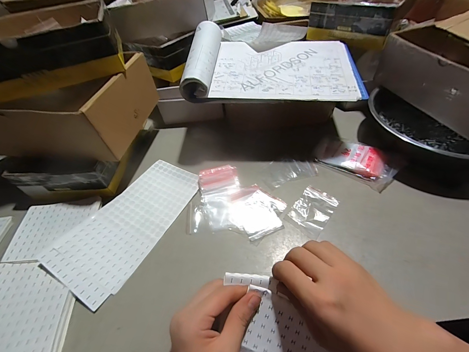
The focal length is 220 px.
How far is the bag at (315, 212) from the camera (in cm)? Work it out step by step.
Edge pixels: (326, 193), (301, 231)
True size ≈ 7.9 cm
Apparent size = √((326 - 301)² + (231 - 193)²) = 45 px
Distance = focal length × true size / apparent size = 220 × 7.9 / 45 = 38.6 cm
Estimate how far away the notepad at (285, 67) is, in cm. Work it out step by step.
Edge pixels: (179, 85), (364, 86)
True size ≈ 36.1 cm
Apparent size = √((364 - 179)² + (86 - 85)²) = 185 px
Distance = focal length × true size / apparent size = 220 × 36.1 / 185 = 42.9 cm
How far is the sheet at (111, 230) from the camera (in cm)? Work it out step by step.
Edge pixels: (64, 285), (195, 174)
True size ≈ 29.5 cm
Apparent size = √((195 - 64)² + (285 - 174)²) = 172 px
Distance = focal length × true size / apparent size = 220 × 29.5 / 172 = 37.7 cm
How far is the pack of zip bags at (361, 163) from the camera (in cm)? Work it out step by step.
Edge pixels: (318, 145), (393, 180)
True size ≈ 16.4 cm
Apparent size = √((393 - 318)² + (180 - 145)²) = 83 px
Distance = focal length × true size / apparent size = 220 × 16.4 / 83 = 43.5 cm
